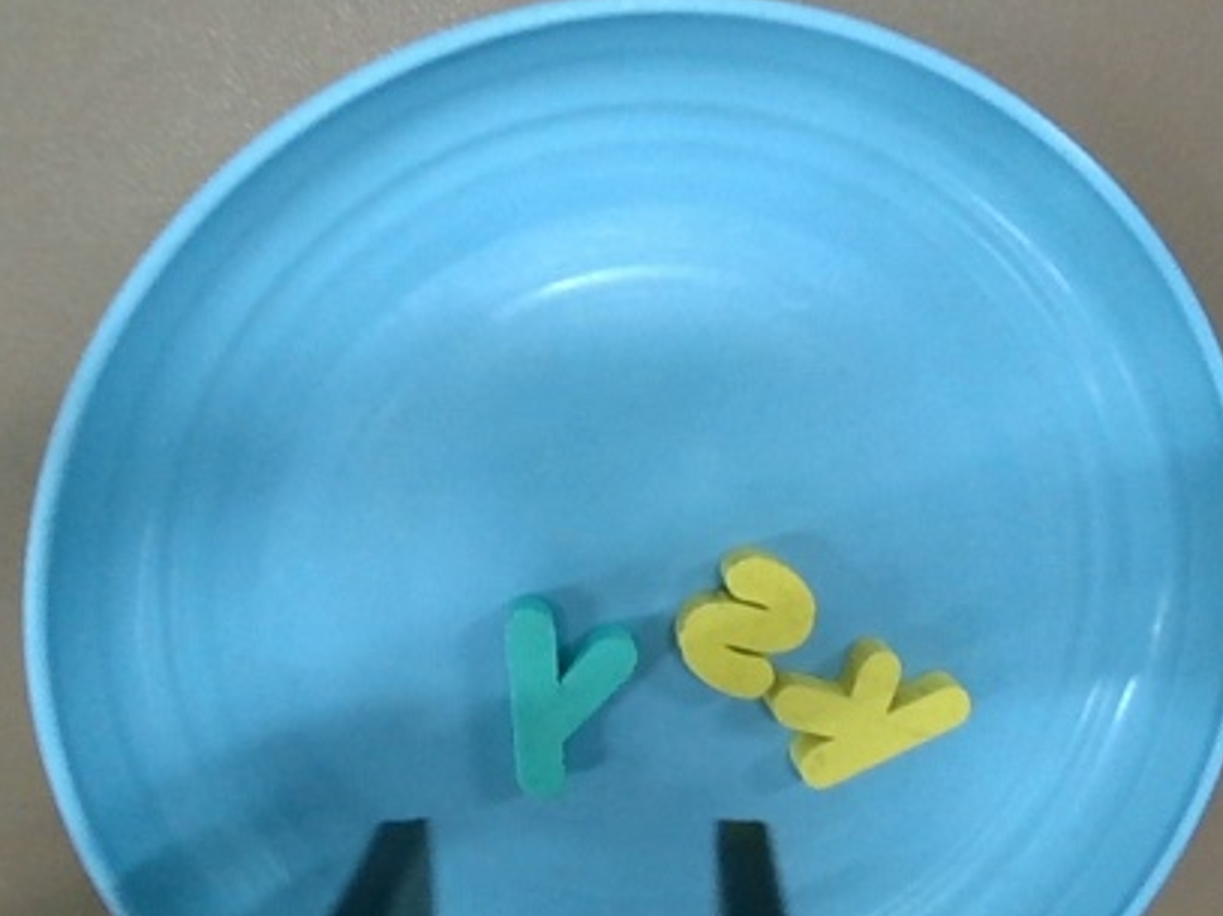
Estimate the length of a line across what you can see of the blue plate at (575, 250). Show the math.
Real span ~ 19.3 cm
Opposite edges: (58, 799), (1208, 325)
Apparent span = sqrt((1208 - 58)**2 + (799 - 325)**2) = 1244 px
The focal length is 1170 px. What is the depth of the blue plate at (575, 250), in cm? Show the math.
Depth = focal length * real span / apparent span = 1170 * 19.3 / 1244 = 18.2 cm
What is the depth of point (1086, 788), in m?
0.21
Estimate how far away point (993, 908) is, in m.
0.21
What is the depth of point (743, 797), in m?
0.21
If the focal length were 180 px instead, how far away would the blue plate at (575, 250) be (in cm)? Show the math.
Depth = focal length * real span / apparent span = 180 * 19.3 / 1244 = 2.8 cm
